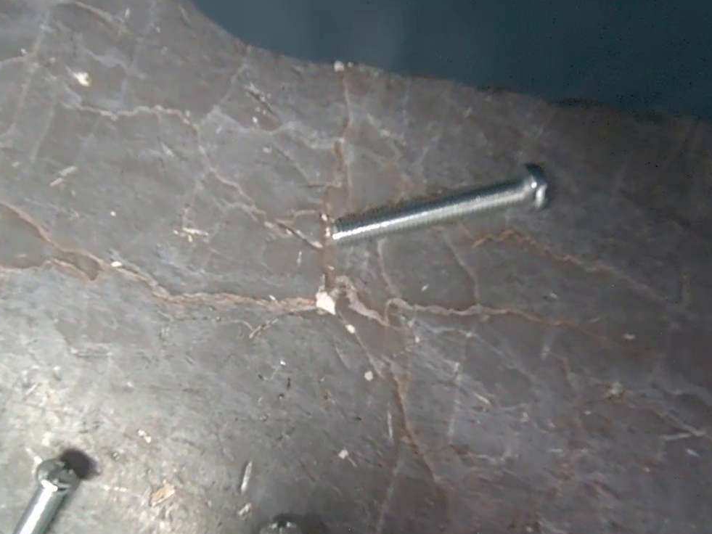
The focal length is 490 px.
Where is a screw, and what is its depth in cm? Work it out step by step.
Position in the image: (513, 194)
Edge pixels: (332, 223), (546, 183)
Size in the image = √((546 − 332)² + (223 − 183)²) = 218 px
True size ≈ 4.4 cm
Distance from the camera = focal length × true size ÷ size in the image = 490 × 4.4 ÷ 218 = 9.9 cm
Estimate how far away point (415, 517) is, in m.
0.110
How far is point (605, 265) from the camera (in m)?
0.106
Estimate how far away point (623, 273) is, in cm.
10.5
